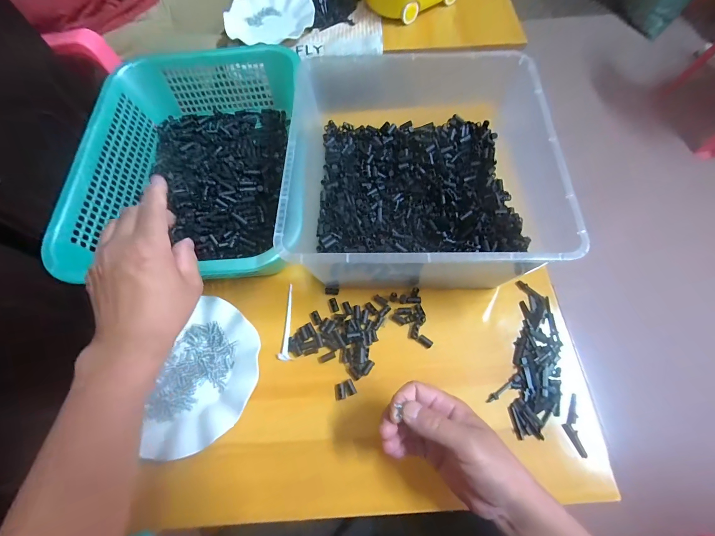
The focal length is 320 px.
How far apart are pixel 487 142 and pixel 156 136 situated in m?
0.541

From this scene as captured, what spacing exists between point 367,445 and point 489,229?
0.967 feet

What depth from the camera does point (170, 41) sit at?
0.810 meters

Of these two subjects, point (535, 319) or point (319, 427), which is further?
point (535, 319)

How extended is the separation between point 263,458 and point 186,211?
13.82 inches

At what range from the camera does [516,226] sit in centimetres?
38.9

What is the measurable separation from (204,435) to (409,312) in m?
0.278

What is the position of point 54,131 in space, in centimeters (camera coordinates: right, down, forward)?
(-57.8, -26.1, 61.8)

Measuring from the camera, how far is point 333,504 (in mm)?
342

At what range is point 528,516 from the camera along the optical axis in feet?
0.848

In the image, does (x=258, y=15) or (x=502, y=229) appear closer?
(x=502, y=229)

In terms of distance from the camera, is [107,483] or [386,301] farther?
[386,301]

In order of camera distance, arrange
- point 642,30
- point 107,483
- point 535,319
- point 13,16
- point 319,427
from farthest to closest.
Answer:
point 642,30 > point 13,16 > point 535,319 > point 319,427 > point 107,483

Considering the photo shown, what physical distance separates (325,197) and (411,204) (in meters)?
0.124

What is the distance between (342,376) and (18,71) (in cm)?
76.0

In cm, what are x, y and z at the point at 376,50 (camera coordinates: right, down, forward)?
(3.7, -42.5, 63.2)

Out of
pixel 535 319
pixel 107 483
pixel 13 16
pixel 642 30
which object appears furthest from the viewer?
pixel 642 30

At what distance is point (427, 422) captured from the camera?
28.0 cm

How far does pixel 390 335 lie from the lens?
41.3cm

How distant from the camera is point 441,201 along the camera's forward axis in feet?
1.504

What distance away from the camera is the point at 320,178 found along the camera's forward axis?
476 millimetres

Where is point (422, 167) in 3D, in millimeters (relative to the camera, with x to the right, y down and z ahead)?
(96, -150, 481)

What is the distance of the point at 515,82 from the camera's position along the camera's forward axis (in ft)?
1.375
